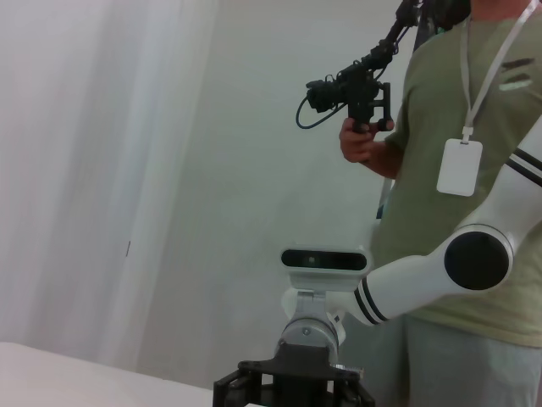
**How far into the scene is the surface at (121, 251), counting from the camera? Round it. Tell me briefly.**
Maybe 1.3 meters.

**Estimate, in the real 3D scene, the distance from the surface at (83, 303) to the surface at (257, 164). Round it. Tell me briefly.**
About 0.8 meters.

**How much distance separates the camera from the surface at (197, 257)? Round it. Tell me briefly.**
Approximately 1.7 meters.

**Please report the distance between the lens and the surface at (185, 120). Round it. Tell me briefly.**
Estimated at 1.6 meters.

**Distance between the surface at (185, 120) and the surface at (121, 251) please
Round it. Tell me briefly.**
About 0.5 meters, straight-line.

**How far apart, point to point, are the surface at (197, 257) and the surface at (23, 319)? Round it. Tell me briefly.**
Roughly 0.8 meters.

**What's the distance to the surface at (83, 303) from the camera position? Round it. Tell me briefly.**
About 1.1 meters.

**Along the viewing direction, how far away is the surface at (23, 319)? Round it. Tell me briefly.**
Around 0.9 meters.

